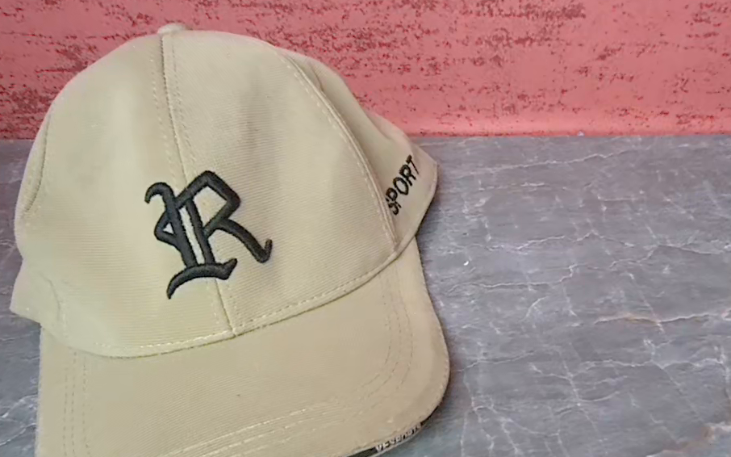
How far does the tan cap near (215,270) lie from the point of view of this shot (centimeters)?
Answer:
24.3 centimeters
How far does pixel (418,42) lie from the point of view of this shot (centimeters)?
Answer:
43.1 centimeters
How far does pixel (526,289) lie from the point of view of this shot (centimeters)?
Answer:
28.2 centimeters
How far does pixel (528,123) lie from the point of view of this shot (centimeters)?
Answer:
44.5 centimeters
How far does pixel (688,262) lie from the point of view of this shot (centimeters)?
Answer:
27.2 centimeters
